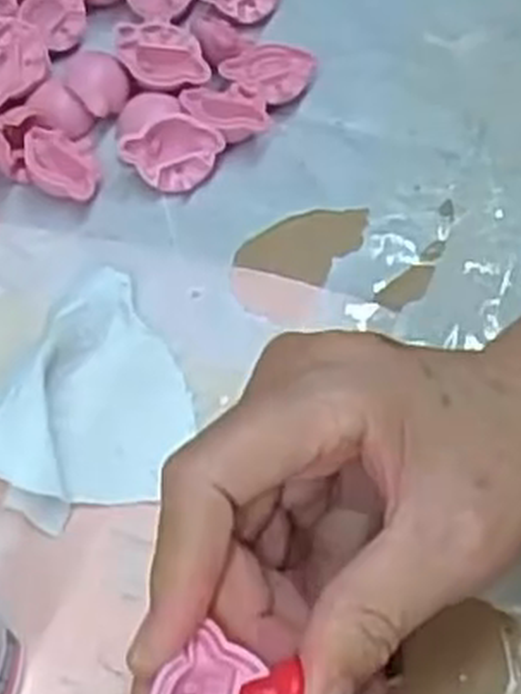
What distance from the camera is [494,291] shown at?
0.366m

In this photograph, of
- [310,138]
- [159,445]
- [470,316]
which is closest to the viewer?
[159,445]

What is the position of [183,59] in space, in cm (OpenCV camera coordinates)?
(-3.1, -11.4, 40.4)

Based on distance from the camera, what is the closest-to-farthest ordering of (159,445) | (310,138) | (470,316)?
(159,445), (470,316), (310,138)

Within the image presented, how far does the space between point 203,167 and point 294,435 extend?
0.577 feet

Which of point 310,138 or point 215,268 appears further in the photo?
point 310,138

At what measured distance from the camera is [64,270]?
1.198ft

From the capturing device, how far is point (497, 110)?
1.354 feet

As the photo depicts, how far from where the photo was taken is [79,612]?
30.1cm

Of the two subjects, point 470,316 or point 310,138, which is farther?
point 310,138

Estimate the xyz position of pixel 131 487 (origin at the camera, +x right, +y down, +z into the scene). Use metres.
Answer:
(-0.039, 0.042, 0.319)

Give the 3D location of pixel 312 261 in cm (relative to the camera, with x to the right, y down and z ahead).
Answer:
(1.8, -3.1, 37.4)

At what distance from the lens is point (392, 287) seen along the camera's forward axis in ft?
1.203

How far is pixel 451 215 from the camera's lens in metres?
0.385

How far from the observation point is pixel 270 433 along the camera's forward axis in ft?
0.771

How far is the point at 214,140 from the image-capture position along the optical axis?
38.8 cm

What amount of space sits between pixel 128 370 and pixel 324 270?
81mm

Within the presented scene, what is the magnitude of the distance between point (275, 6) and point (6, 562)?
26.3 cm

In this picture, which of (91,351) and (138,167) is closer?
(91,351)

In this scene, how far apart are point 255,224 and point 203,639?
18.1 centimetres

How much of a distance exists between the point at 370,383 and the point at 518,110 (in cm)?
21.3

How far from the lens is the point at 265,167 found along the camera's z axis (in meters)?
0.399

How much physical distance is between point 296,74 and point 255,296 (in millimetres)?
104
